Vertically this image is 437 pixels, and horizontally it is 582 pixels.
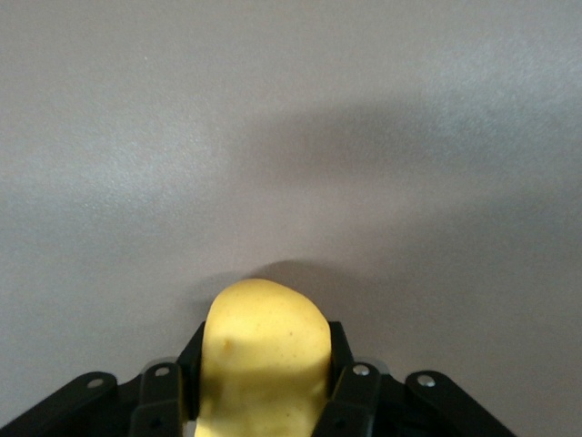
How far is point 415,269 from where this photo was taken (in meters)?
0.155

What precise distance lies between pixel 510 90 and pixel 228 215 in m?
0.127

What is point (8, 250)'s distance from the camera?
162 mm

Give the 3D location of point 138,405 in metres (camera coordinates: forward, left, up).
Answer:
(0.095, 0.042, -0.050)

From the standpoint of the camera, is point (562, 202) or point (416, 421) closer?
point (416, 421)

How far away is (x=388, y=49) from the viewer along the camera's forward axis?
0.460ft

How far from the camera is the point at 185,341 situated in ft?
0.544

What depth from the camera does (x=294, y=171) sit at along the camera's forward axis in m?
0.150

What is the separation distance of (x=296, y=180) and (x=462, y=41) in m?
0.086

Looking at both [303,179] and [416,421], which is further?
[303,179]

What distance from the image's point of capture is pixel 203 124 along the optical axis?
0.149m

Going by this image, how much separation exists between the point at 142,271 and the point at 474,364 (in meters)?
0.158

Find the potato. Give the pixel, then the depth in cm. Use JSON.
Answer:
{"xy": [262, 360], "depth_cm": 11.9}

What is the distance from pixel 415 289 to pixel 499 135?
0.240 feet

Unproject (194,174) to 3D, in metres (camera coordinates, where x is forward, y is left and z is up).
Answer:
(0.152, 0.043, 0.021)

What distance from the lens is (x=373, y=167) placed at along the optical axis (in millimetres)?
148

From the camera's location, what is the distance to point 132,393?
0.365 feet
